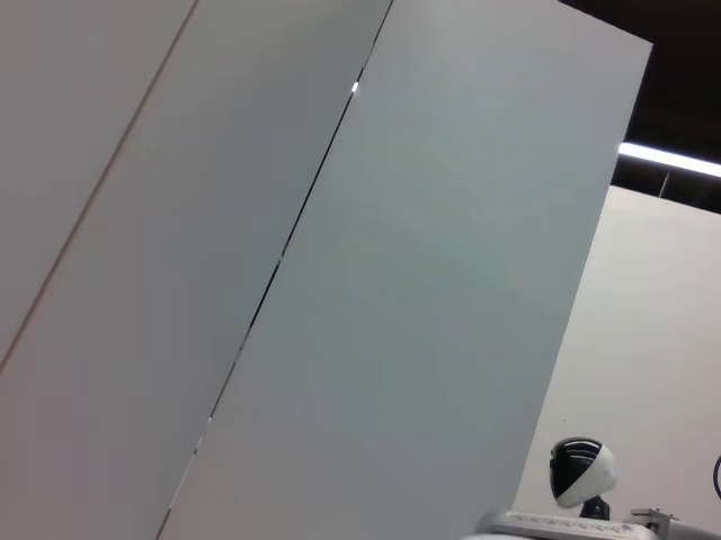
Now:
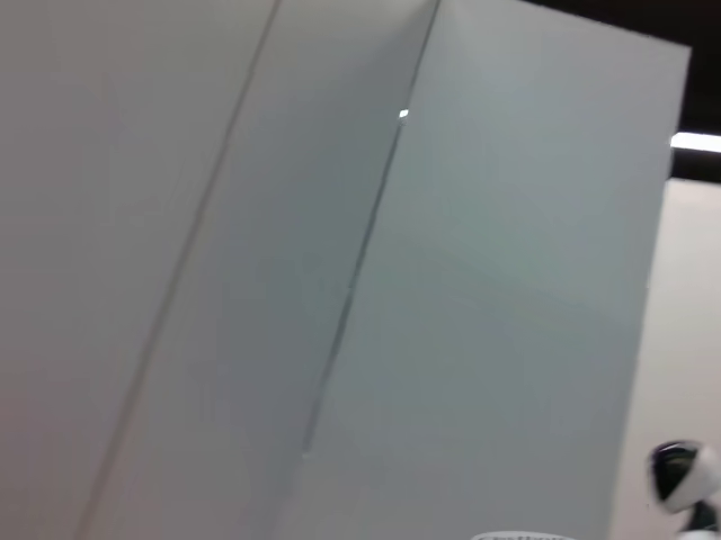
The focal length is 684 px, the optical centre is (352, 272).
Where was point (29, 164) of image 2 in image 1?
out of view
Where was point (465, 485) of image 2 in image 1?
[386, 454]
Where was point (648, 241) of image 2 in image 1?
[591, 227]
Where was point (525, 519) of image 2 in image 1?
[442, 492]
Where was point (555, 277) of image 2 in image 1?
[498, 254]
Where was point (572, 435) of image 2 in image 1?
[497, 413]
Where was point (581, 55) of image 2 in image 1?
[547, 33]
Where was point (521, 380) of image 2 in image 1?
[452, 354]
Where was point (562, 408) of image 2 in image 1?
[490, 385]
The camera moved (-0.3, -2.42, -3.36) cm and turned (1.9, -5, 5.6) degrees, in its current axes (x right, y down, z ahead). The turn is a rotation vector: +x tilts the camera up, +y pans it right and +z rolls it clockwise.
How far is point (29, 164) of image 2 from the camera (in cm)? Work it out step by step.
In image 1: out of view, so can't triangulate
Depth by eye ≈ 39.6 cm
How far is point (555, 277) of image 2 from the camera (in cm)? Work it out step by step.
In image 1: (498, 254)
Lens distortion: small
Without the rotation = (498, 254) rotated by (-1.9, 5, -5.6) degrees = (560, 259)
Parallax in y = 259 - 277 = -18 px
Pixels from centre = 259 - 272 = -13 px
Depth = (focal length · move down - pixels from centre · move ahead) / parallax = (684 · (-2.42) - (-13) · (-3.36)) / (-18) = (-1655.28 - 43.68) / (-18) = -1698.96 / (-18) = 94.4 cm
